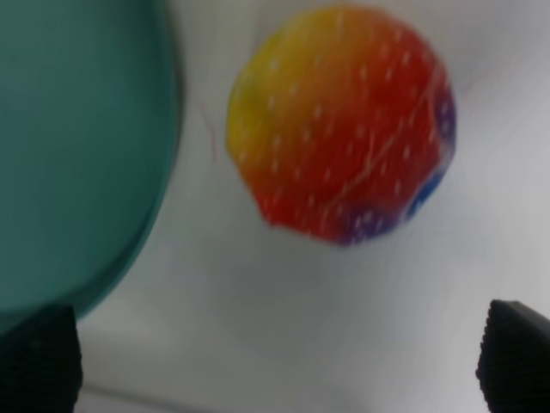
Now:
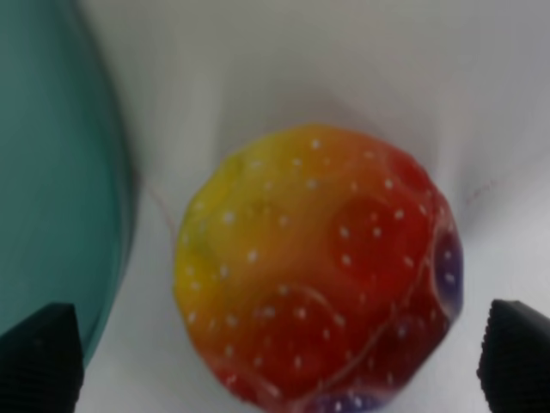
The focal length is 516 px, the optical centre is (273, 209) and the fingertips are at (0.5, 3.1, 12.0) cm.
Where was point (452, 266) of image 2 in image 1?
[448, 116]
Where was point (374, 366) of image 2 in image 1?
[385, 173]
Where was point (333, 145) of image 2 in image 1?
[353, 16]
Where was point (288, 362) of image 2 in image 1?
[320, 172]
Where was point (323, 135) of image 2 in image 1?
[345, 11]
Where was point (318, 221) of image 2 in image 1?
[343, 63]
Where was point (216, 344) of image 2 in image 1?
[263, 167]
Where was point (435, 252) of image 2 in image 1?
[433, 97]
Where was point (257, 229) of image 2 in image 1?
[296, 70]
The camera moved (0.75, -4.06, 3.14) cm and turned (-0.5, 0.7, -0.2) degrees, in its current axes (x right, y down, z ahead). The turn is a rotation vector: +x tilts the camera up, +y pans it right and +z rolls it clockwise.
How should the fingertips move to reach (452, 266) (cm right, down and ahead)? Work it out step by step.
Match in image 1: (448, 116)
Lens distortion: small
Corrected for the turn = (448, 116) rotated by (0.5, -0.7, 0.2) degrees = (442, 112)
Shift in y = 112 - 266 = -154 px
Pixels from centre = 112 - 209 = -97 px
Depth = (focal length · move down - pixels from centre · move ahead) / shift = (516 · (-4.06) - (-97) · 3.14) / (-154) = (-2094.96 - (-304.58)) / (-154) = -1790.38 / (-154) = 11.6 cm
Right of the camera = (x - centre x) · depth / focal length = (452 - 273) · 11.6 / 516 = 4.0 cm
Down from the camera = (y - centre y) · depth / focal length = (266 - 209) · 11.6 / 516 = 1.3 cm
Offset = (right, down, depth) - fingertips = (4.0, 1.3, 11.6) - (0.5, 3.1, 12.0) = (3.5, -1.8, -0.4) cm
If I closed now, would that point be between the fingertips? maybe
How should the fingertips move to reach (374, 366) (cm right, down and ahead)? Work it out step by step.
Match in image 1: (385, 173)
Lens distortion: small
Corrected for the turn = (385, 173) rotated by (0.5, -0.7, 0.2) degrees = (379, 169)
Shift in y = 169 - 366 = -197 px
Pixels from centre = 169 - 209 = -40 px
Depth = (focal length · move down - pixels from centre · move ahead) / shift = (516 · (-4.06) - (-40) · 3.14) / (-197) = (-2094.96 - (-125.6)) / (-197) = -1969.36 / (-197) = 10.0 cm
Right of the camera = (x - centre x) · depth / focal length = (374 - 273) · 10.0 / 516 = 2.0 cm
Down from the camera = (y - centre y) · depth / focal length = (366 - 209) · 10.0 / 516 = 3.0 cm
Offset = (right, down, depth) - fingertips = (2.0, 3.0, 10.0) - (0.5, 3.1, 12.0) = (1.5, -0.1, -2.0) cm
If I closed now, would that point be between the fingertips? yes
